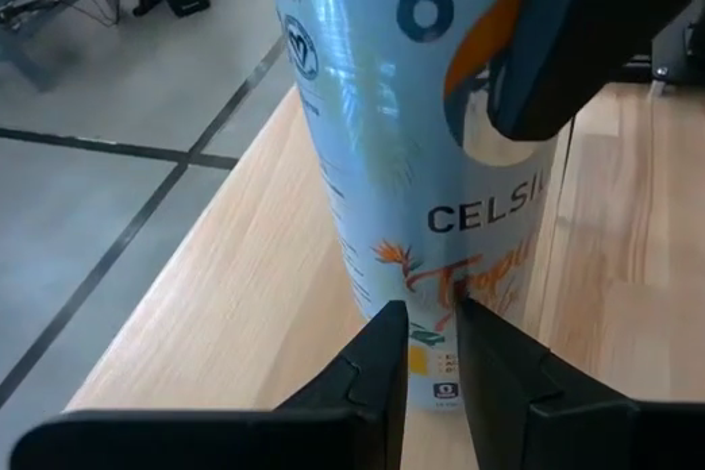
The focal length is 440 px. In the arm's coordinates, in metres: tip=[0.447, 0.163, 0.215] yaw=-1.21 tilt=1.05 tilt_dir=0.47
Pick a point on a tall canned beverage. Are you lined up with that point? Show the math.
Tall canned beverage: pixel (403, 161)
Where the gripper would land if it went straight down: (456, 417)
Gap right in the picture ≈ 0.001 m
Gap up in the picture ≈ 0.010 m
Picture right, in the arm's axes = (cos(yaw), sin(yaw)) = (cos(-1.21), sin(-1.21)) = (0.353, -0.936)
Picture up, in the arm's axes = (-sin(yaw), cos(yaw)) = (0.936, 0.353)
Move = gap right × picture right + gap up × picture up = 0.001 × (0.353, -0.936) + 0.010 × (0.936, 0.353) = (0.010, 0.003) m
Target = tip + move = (0.447, 0.163) + (0.010, 0.003) = (0.457, 0.166) m
Length of the move = √(0.010² + 0.003²) = 0.010 m
Lined up (within 0.02 m)? 0.010 < 0.02, so yes
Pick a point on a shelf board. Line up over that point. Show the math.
Shelf board: pixel (227, 297)
Where the gripper would land if it went straight down: (456, 417)
Gap right in the picture ≈ -0.108 m
Gap up in the picture ≈ 0.065 m
Picture right, in the arm's axes = (cos(yaw), sin(yaw)) = (cos(-1.21), sin(-1.21)) = (0.353, -0.936)
Picture up, in the arm's axes = (-sin(yaw), cos(yaw)) = (0.936, 0.353)
Move = gap right × picture right + gap up × picture up = -0.108 × (0.353, -0.936) + 0.065 × (0.936, 0.353) = (0.023, 0.124) m
Target = tip + move = (0.447, 0.163) + (0.023, 0.124) = (0.470, 0.287) m
Length of the move = √(0.023² + 0.124²) = 0.126 m
Lined up before the move (within 0.02 m)? 0.126 ≥ 0.02, so no
